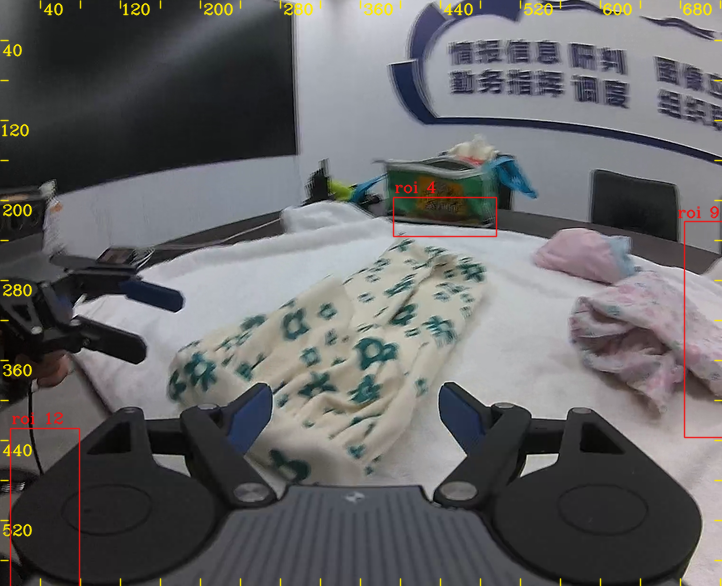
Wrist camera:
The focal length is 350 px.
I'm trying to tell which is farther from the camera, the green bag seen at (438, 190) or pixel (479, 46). Pixel (479, 46)
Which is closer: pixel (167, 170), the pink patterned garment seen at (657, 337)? The pink patterned garment seen at (657, 337)
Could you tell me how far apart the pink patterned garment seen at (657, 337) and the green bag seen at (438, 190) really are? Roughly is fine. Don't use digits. Sixty-eight centimetres
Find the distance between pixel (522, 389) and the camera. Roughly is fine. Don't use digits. Twenty-four centimetres
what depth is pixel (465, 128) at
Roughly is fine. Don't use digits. Two hundred fifty-three centimetres
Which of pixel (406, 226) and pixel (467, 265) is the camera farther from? Pixel (406, 226)
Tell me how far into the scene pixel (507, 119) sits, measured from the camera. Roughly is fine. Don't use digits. Two hundred thirty-two centimetres
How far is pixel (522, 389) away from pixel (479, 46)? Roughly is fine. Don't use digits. Two hundred ninety-two centimetres
